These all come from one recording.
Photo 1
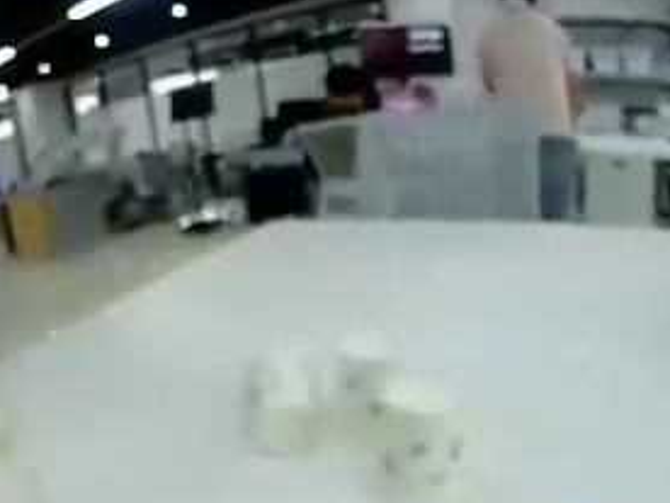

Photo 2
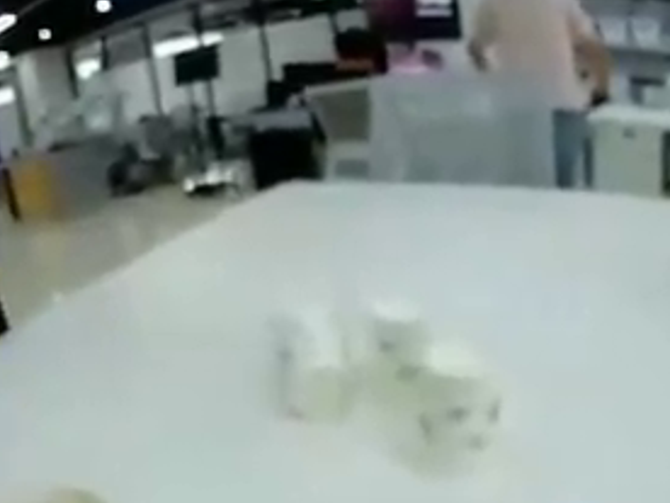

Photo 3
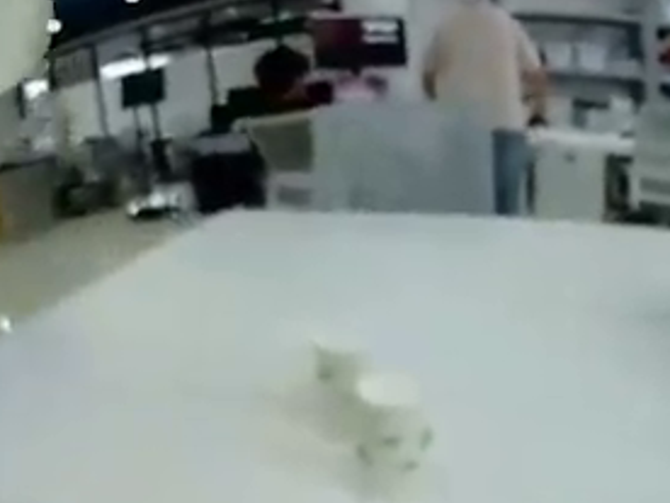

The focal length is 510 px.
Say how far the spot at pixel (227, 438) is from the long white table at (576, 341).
0.42 metres
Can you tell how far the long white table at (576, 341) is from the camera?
0.57 metres
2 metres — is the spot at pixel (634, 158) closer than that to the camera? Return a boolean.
false
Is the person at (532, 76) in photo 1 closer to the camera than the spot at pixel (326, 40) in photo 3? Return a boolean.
true
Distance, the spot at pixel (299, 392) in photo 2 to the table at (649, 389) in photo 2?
0.32 metres
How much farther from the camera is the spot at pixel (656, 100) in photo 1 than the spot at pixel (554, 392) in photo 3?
3.54 metres
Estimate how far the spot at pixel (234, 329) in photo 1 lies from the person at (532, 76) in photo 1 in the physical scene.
2.06 metres
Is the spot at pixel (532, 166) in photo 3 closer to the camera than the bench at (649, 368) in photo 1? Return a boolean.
false
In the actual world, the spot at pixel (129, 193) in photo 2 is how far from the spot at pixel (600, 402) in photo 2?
5.32 metres
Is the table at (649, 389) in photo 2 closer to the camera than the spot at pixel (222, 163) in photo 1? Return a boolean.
true
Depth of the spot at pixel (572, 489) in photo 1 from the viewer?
0.32 metres
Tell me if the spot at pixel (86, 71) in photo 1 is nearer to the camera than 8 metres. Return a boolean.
true
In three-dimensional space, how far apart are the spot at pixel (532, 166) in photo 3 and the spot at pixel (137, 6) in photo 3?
4.70 metres
